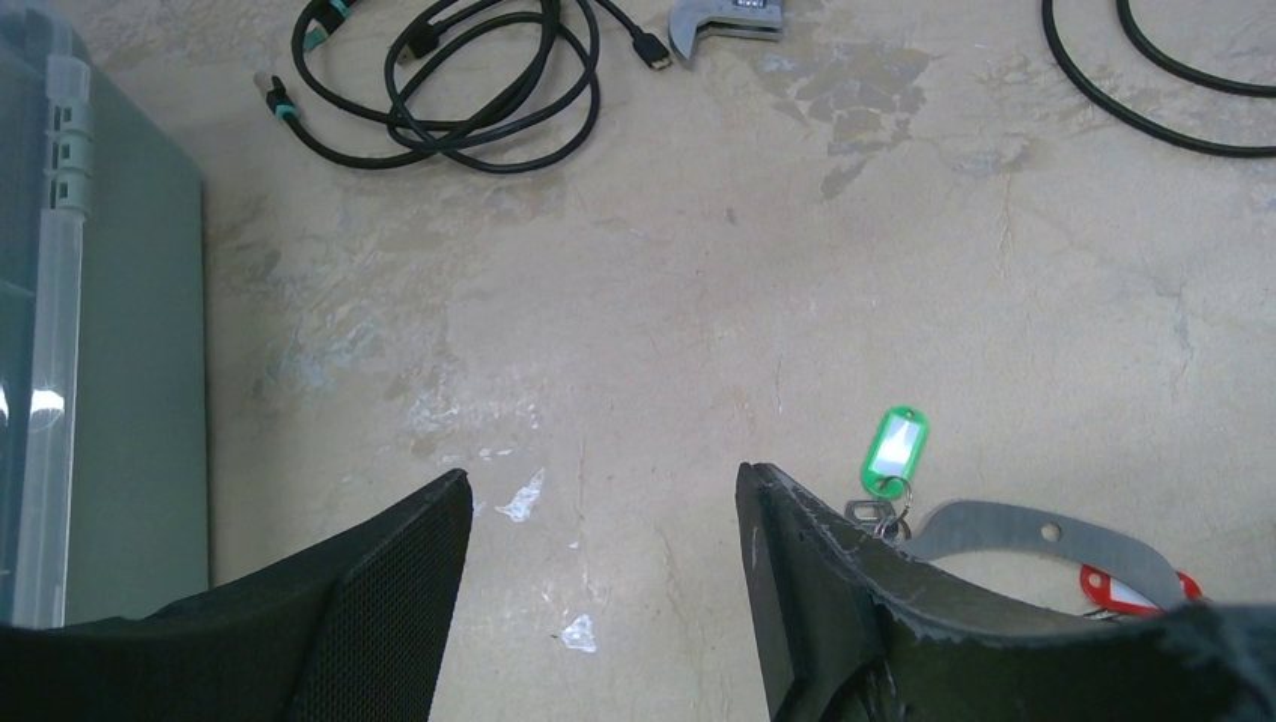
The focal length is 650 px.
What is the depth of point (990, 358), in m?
0.327
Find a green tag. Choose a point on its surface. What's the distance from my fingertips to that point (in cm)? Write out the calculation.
Where the fingertips would meet: pixel (613, 473), depth ≈ 14.8 cm
Green tag: pixel (902, 432), depth ≈ 31.9 cm
Ahead = object depth − fingertip depth = 31.9 − 14.8 = 17.1 cm
Right of the fingertips ≈ 13.4 cm
Down from the fingertips ≈ 0.8 cm
Straight-line distance = √(ahead² + right² + down²) = √(17.1² + 13.4² + 0.8²) = 21.7 cm
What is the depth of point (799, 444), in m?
0.324
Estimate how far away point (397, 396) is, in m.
0.352
